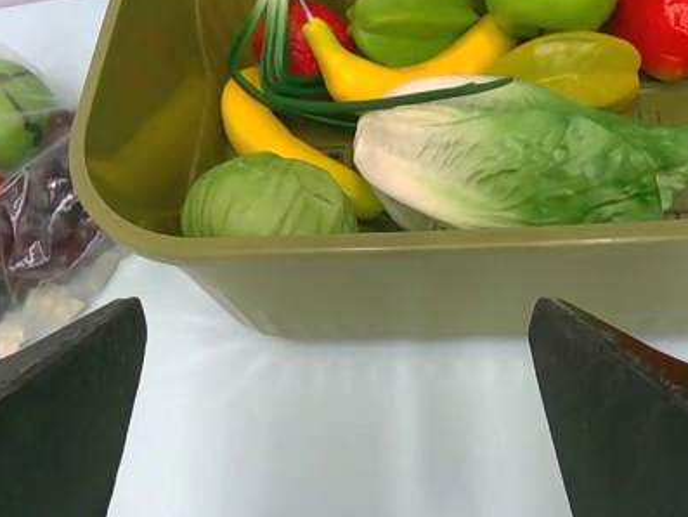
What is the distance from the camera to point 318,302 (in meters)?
0.334

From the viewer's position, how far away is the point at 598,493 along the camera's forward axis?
11.6 cm

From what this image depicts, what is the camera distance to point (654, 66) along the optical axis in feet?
1.331

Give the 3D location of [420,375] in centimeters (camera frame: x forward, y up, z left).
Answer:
(39.8, -6.9, -4.5)

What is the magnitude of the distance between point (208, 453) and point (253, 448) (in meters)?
0.027

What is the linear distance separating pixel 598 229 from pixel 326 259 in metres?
0.101

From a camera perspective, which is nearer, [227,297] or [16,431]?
[16,431]

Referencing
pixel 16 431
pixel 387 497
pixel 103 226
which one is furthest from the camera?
pixel 387 497

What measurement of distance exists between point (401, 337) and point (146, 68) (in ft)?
0.686

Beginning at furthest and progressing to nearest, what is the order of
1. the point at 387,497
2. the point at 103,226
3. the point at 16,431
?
1. the point at 387,497
2. the point at 103,226
3. the point at 16,431

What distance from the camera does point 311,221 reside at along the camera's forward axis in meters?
0.342

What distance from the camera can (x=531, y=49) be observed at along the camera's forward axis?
0.394 meters

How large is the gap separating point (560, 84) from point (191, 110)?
226 millimetres

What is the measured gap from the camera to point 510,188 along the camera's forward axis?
32.1 cm

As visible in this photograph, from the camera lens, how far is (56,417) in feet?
0.349

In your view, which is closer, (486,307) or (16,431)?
(16,431)

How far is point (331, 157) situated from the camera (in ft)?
1.433

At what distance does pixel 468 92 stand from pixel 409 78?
7.1 centimetres

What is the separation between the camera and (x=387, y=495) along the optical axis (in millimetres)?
369

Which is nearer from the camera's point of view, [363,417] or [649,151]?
[649,151]

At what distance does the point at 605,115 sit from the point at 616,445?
27.0 cm

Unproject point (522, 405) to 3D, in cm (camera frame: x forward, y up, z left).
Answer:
(38.0, -8.2, -10.0)

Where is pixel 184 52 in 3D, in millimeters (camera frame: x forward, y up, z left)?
(426, 130, 101)
